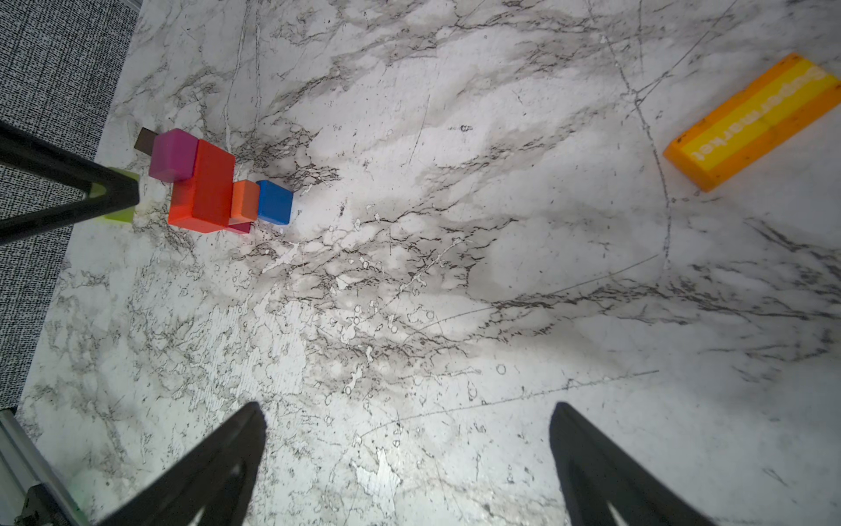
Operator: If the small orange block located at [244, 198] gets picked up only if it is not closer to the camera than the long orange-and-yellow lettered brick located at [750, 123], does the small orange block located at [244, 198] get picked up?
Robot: Yes
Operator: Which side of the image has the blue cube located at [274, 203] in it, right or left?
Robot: Left
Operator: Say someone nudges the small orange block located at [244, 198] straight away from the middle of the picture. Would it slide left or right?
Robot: Left
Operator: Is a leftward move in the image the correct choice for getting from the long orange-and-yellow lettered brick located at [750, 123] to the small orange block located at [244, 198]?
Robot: Yes
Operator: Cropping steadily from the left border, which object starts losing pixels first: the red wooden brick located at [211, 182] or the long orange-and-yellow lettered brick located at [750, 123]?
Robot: The red wooden brick
